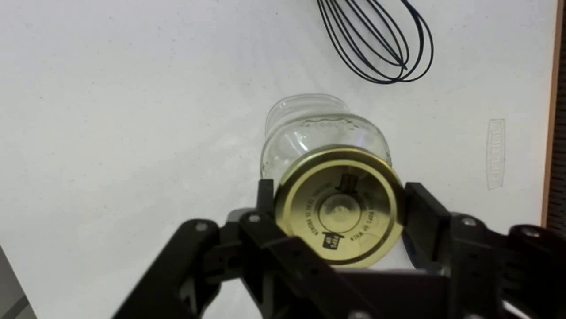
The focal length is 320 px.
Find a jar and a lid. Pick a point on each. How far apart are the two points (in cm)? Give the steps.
Jar: at (325, 154), depth ≈ 15.4 cm
Lid: at (338, 195), depth ≈ 15.8 cm
Offset in the image plane ≈ 2.1 cm
Depth offset = 15.8 − 15.4 = 0.4 cm
Straight-line distance = √(offset in the image plane² + depth offset²) = √(2.1² + 0.4²) = 2.1 cm
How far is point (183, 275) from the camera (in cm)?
8.9
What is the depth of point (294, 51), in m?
0.305
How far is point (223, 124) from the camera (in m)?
0.326
